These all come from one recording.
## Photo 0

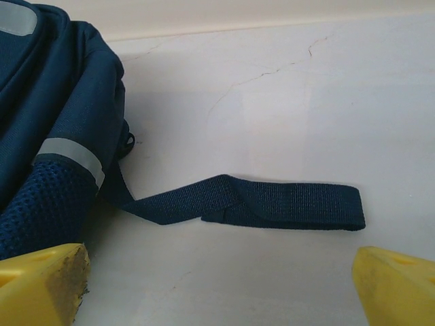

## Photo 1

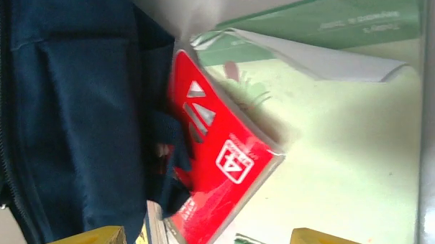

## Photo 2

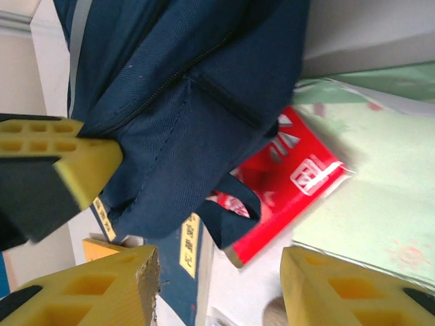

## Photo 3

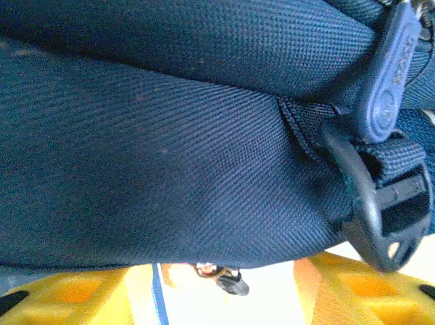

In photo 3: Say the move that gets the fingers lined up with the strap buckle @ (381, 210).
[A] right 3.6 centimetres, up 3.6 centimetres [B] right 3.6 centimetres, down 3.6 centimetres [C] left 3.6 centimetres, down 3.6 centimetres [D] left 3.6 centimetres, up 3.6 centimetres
[A]
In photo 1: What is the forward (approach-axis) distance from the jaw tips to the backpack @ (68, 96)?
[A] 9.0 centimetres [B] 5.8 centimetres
[B]
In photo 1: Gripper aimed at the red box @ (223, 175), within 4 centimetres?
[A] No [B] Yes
[B]
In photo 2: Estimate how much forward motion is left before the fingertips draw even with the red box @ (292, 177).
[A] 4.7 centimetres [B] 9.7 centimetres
[B]
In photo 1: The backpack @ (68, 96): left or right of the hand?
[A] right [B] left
[B]
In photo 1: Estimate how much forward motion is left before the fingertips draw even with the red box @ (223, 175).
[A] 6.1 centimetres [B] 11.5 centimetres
[A]
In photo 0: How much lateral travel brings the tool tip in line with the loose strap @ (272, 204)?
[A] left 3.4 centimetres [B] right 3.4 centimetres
[B]
